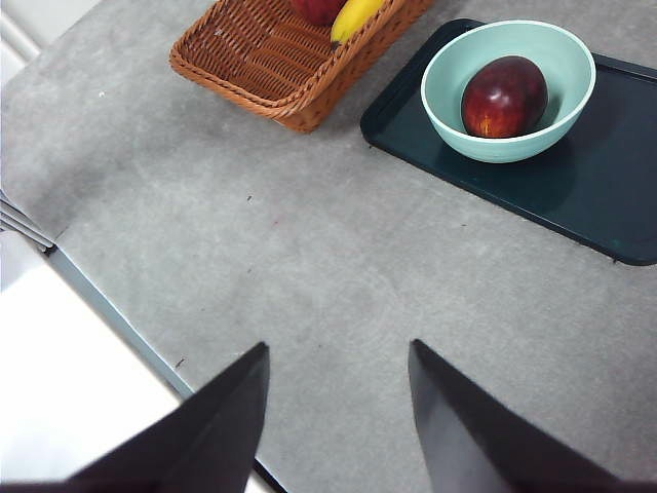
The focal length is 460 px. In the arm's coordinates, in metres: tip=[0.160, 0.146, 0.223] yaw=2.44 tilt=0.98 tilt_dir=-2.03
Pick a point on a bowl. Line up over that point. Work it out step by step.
Bowl: at (452, 77)
Spot straight below the gripper: (440, 462)
Gap right in the picture ≈ 0.047 m
Gap up in the picture ≈ 0.284 m
Picture right, in the arm's axes = (cos(yaw), sin(yaw)) = (cos(2.44), sin(2.44)) = (-0.764, 0.645)
Picture up, in the arm's axes = (-sin(yaw), cos(yaw)) = (-0.645, -0.764)
Move = gap right · picture right + gap up · picture up = 0.047 · (-0.764, 0.645) + 0.284 · (-0.645, -0.764) = (-0.219, -0.187) m
Goal = tip + move = (0.160, 0.146) + (-0.219, -0.187) = (-0.059, -0.041) m
Length of the move = √((-0.219)² + (-0.187)²) = 0.288 m
Lined up before moving (within 0.02 m)? 0.288 ≥ 0.02, so no
